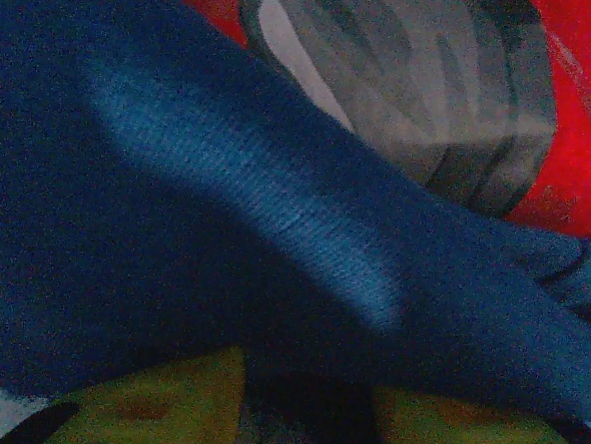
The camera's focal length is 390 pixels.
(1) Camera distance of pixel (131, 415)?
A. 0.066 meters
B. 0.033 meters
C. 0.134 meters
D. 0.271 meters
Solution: A. 0.066 meters
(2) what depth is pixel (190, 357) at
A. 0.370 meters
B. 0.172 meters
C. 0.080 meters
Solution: C. 0.080 meters
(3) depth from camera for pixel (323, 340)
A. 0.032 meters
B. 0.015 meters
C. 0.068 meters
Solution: C. 0.068 meters
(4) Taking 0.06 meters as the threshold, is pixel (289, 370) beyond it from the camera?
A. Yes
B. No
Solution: A. Yes
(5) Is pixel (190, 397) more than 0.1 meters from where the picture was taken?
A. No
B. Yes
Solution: A. No
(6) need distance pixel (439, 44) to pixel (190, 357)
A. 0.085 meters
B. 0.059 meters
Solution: A. 0.085 meters
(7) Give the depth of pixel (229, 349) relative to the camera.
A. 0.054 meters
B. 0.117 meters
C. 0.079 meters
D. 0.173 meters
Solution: C. 0.079 meters
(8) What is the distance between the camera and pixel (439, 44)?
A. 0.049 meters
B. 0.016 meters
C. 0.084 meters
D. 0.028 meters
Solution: C. 0.084 meters
